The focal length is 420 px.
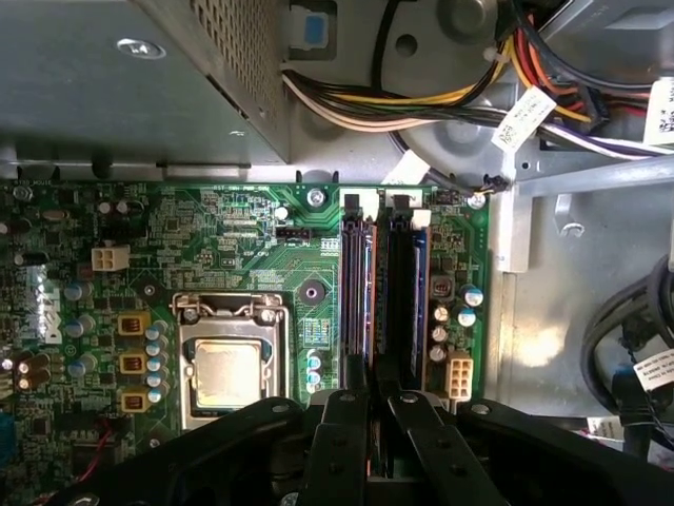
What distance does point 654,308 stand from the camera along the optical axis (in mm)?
185

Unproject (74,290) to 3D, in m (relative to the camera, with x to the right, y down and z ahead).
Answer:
(-0.119, 0.015, 0.186)

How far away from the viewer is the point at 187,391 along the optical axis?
19.2cm

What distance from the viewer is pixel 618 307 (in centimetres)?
20.3

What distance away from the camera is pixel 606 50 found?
14.9cm

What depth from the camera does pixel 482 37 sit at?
192 millimetres

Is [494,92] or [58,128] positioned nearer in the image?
[58,128]

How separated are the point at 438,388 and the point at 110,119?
6.43 inches

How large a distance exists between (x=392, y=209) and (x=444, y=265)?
0.040 meters

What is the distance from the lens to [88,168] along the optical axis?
0.191 meters

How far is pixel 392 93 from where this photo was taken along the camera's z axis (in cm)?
18.7

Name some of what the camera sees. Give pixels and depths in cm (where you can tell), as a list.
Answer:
- bundled cables (421,104)
- processor socket (228,374): 19.1 cm
- motherboard (253,244): 19.0 cm

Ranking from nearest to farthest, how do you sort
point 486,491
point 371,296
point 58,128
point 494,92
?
point 486,491 < point 58,128 < point 371,296 < point 494,92

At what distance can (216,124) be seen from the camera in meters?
0.109

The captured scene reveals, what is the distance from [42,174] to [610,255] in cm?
27.7

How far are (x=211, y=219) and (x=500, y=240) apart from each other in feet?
0.445

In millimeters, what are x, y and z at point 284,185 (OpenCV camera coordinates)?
(-24, -33, 188)

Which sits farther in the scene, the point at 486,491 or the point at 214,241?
the point at 214,241
